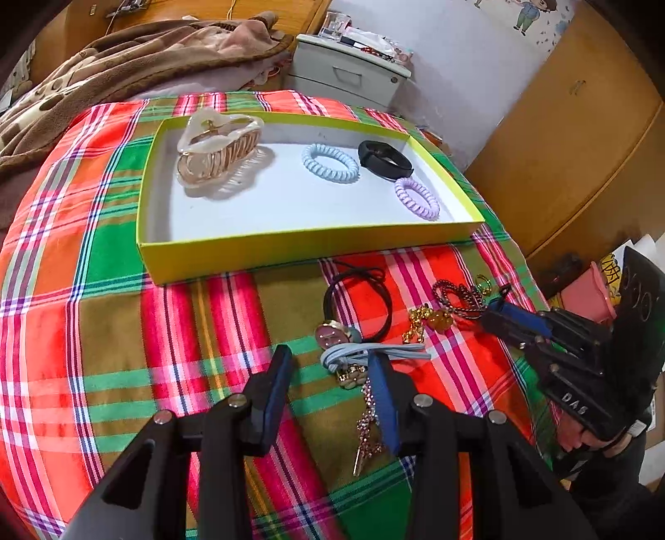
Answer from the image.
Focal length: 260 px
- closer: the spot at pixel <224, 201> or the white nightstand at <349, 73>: spot at pixel <224, 201>
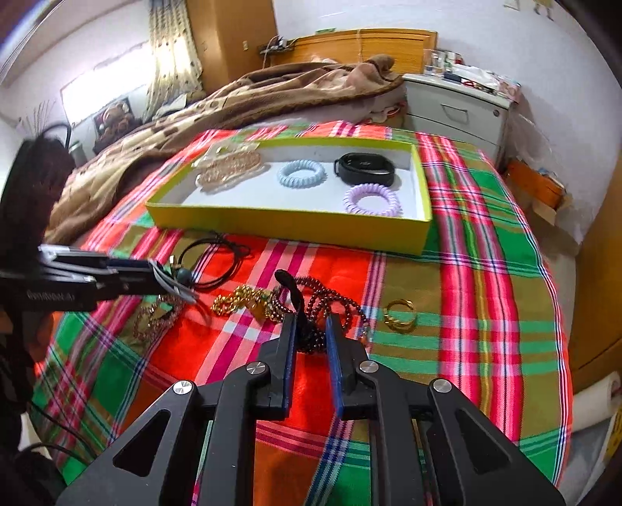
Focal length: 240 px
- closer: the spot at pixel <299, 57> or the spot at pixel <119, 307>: spot at pixel <119, 307>
